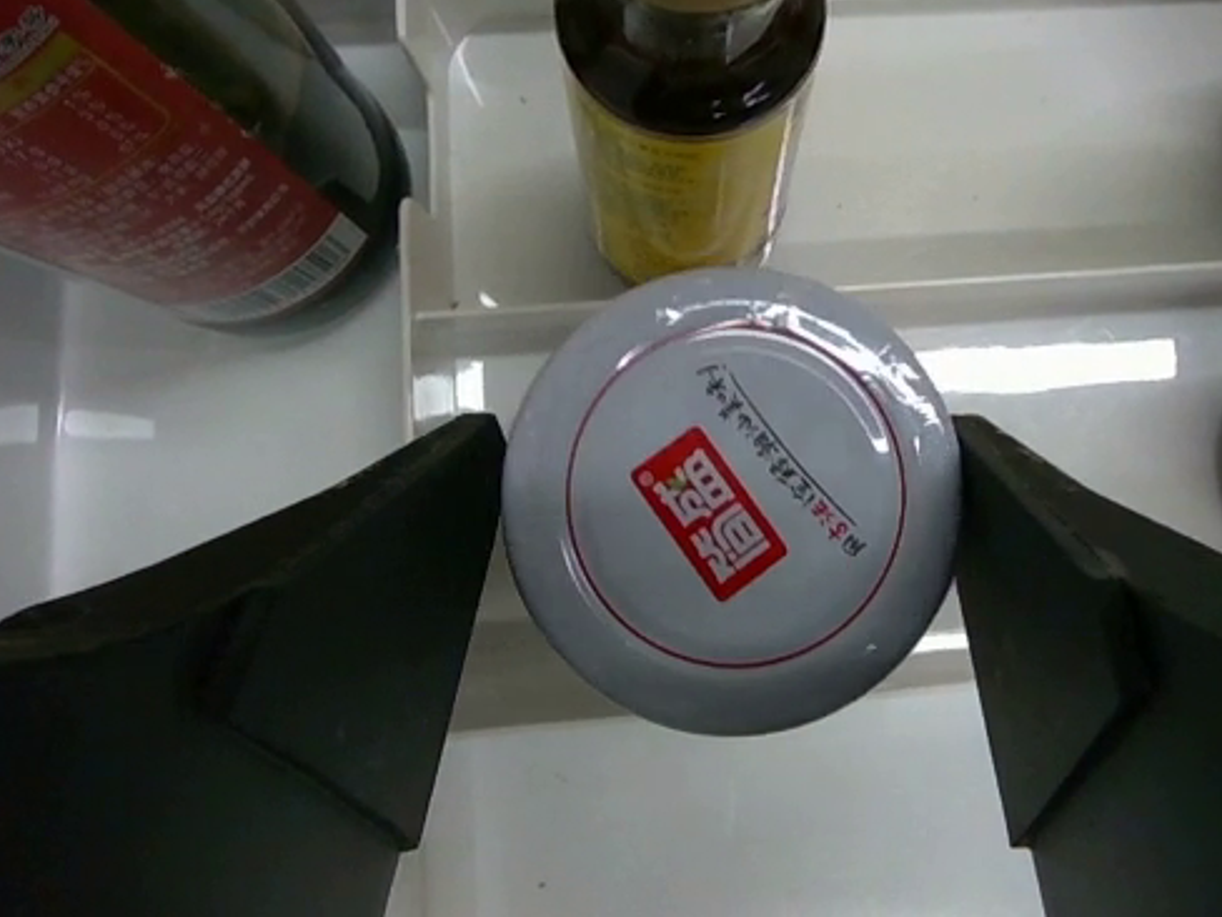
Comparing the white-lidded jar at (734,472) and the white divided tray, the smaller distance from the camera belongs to the white-lidded jar.
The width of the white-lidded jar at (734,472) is 0.059 metres.
